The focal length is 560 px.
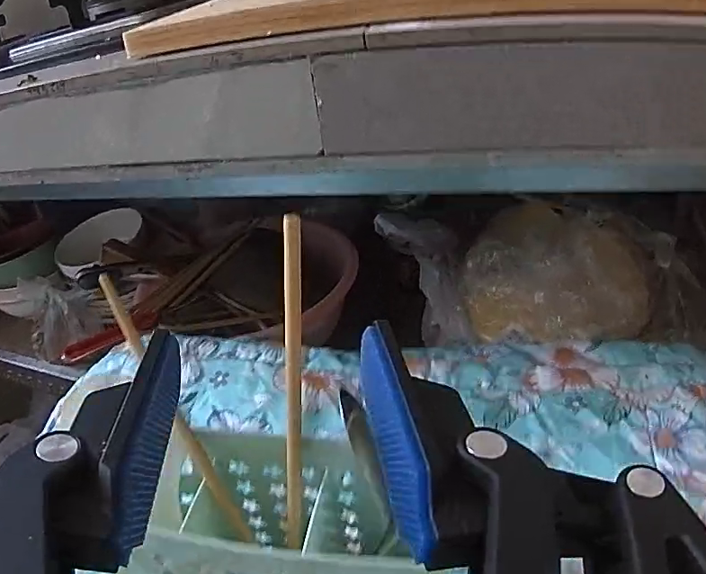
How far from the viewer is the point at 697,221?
0.61 meters

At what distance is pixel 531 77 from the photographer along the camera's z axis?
0.831ft

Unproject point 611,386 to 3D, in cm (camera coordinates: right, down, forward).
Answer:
(20.8, 8.4, 40.6)

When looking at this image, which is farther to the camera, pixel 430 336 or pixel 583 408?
pixel 430 336

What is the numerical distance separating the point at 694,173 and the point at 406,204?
515 millimetres

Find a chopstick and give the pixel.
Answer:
(291, 334)

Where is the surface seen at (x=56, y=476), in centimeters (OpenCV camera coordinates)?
(-4.0, 2.8, 6.7)

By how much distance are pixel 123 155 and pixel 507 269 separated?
357 mm

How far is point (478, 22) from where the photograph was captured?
0.25 m

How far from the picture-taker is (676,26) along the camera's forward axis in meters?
0.22

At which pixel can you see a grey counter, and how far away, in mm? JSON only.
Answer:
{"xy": [453, 118], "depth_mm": 276}

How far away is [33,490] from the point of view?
6.3 cm

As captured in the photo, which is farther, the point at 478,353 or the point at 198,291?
the point at 198,291

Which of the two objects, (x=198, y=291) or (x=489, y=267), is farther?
(x=198, y=291)

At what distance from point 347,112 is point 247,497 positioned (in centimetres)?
21.6

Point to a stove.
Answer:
(56, 45)

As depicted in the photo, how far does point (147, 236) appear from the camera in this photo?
0.76 meters

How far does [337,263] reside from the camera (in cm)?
69.7

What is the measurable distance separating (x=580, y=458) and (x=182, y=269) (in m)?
0.53

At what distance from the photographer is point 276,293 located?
65.7 cm
